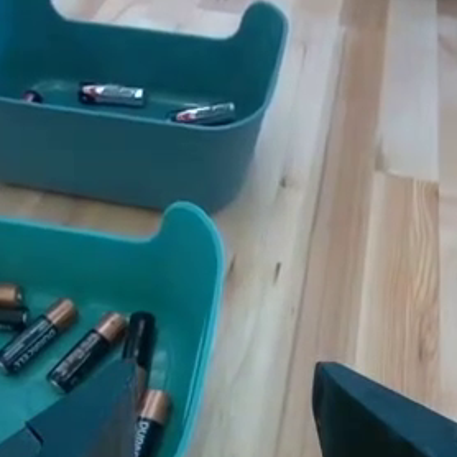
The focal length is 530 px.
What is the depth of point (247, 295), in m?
0.307
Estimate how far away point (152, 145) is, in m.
0.286
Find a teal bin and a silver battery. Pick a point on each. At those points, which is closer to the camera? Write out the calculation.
Teal bin: pixel (109, 153), depth ≈ 30.0 cm
Silver battery: pixel (106, 94), depth ≈ 39.9 cm
Comparison: 30.0 < 39.9
Closer: teal bin
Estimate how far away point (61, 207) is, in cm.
34.6
